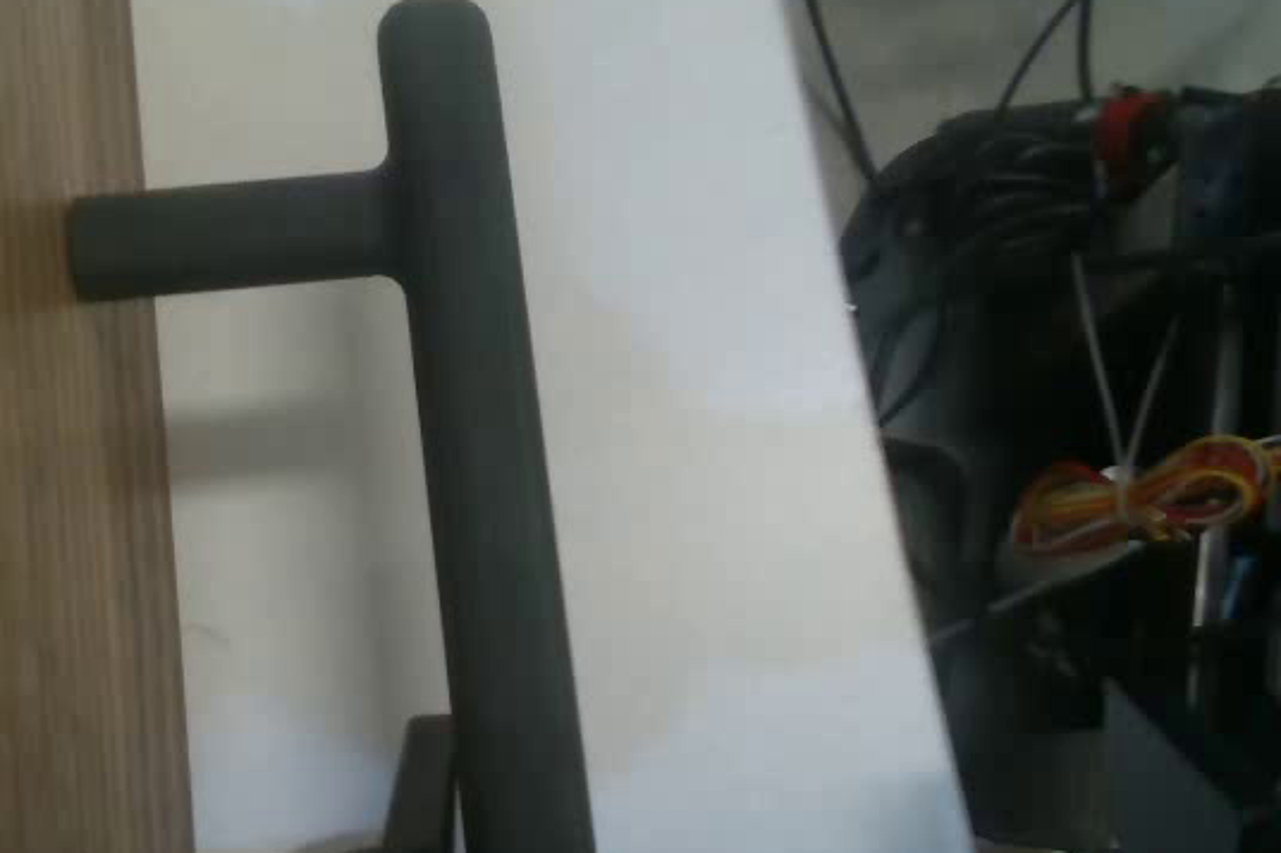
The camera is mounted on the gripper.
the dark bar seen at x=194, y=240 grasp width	1.2cm
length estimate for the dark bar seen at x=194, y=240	3.6cm
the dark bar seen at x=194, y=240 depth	16.7cm
